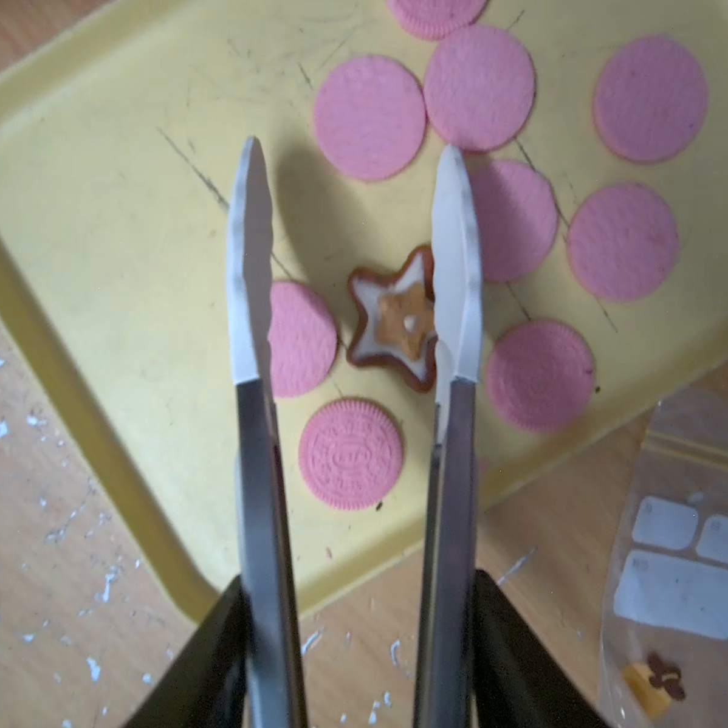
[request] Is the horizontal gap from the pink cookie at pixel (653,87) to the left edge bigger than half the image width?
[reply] yes
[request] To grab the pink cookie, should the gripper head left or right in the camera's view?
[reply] right
